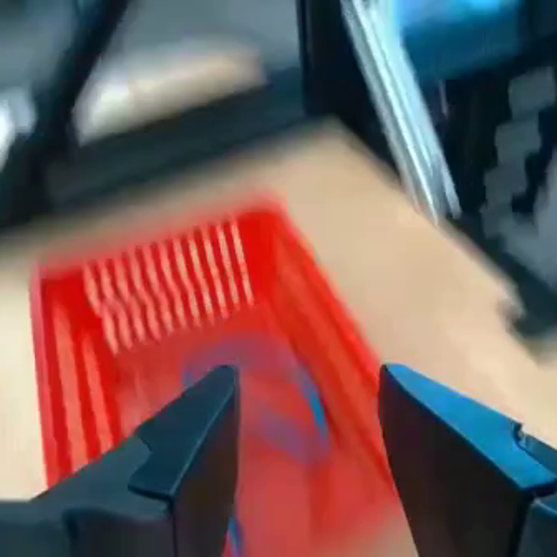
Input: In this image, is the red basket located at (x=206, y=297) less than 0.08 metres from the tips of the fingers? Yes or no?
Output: no
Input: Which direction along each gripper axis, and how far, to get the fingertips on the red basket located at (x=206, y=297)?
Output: left 0.039 metres, then down 0.032 metres, then forward 0.152 metres
